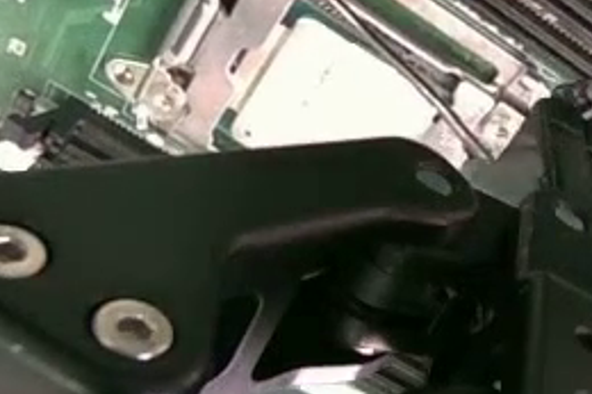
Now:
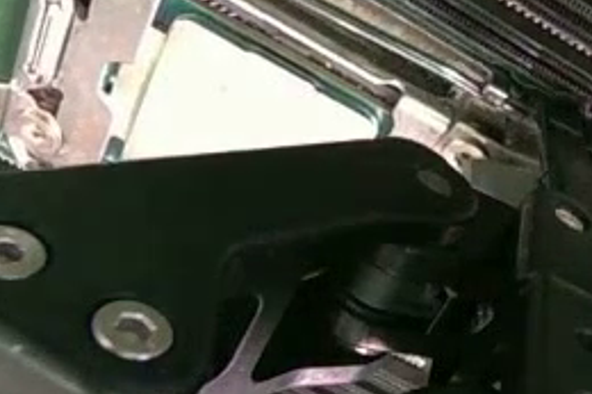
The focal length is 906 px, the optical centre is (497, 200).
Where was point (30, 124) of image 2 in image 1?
[161, 94]
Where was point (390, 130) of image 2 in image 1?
[450, 108]
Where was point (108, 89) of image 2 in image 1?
[233, 70]
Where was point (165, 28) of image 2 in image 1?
[289, 24]
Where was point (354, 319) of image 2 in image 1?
on the gripper
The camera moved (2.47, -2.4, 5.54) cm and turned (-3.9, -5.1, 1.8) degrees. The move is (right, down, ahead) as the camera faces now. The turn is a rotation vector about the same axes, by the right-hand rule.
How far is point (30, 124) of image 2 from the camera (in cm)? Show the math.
In image 1: (161, 94)
Lens distortion: small
Without the rotation = (161, 94) rotated by (3.9, 5.1, -1.8) degrees = (243, 44)
Parallax in x = 243 - 30 = 213 px
Pixels from centre = 243 - 497 = -254 px
Depth = (focal length × move right - pixels from centre × move ahead) / parallax = (906 × 2.47 - (-254) × 5.54) / 213 = (2237.82 - (-1407.16)) / 213 = 3644.98 / 213 = 17.1 cm
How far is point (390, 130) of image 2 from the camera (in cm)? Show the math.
In image 1: (450, 108)
Lens distortion: small
Without the rotation = (450, 108) rotated by (3.9, 5.1, -1.8) degrees = (527, 46)
Parallax in x = 527 - 390 = 137 px
Pixels from centre = 527 - 497 = 30 px
Depth = (focal length × move right - pixels from centre × move ahead) / parallax = (906 × 2.47 - 30 × 5.54) / 137 = (2237.82 - 166.2) / 137 = 2071.62 / 137 = 15.1 cm
